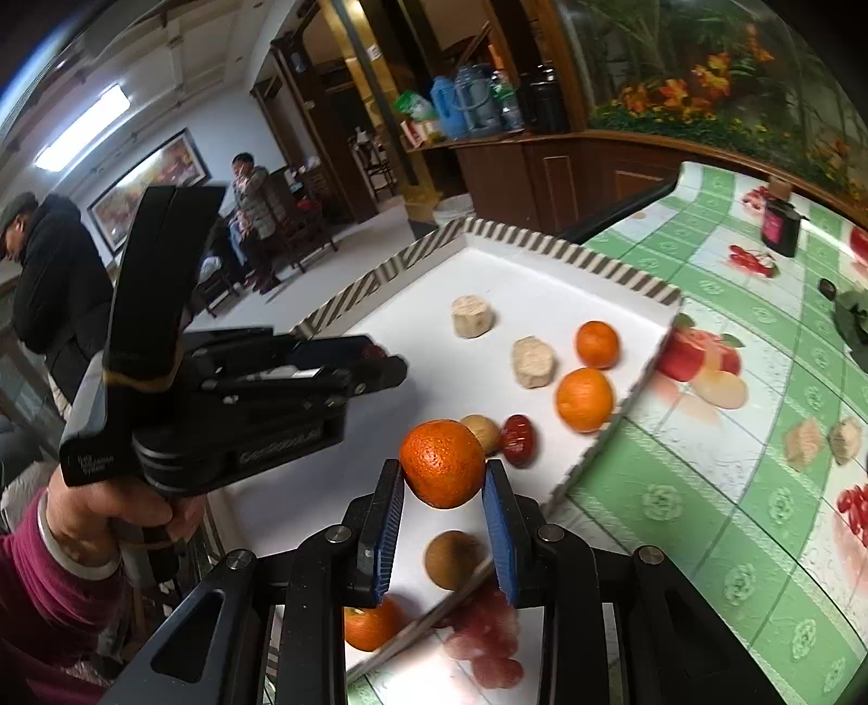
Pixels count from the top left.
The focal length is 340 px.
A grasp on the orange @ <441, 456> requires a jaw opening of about 2.9cm.
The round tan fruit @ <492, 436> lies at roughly 17.3cm from the camera.
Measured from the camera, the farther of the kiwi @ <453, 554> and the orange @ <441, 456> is the kiwi.
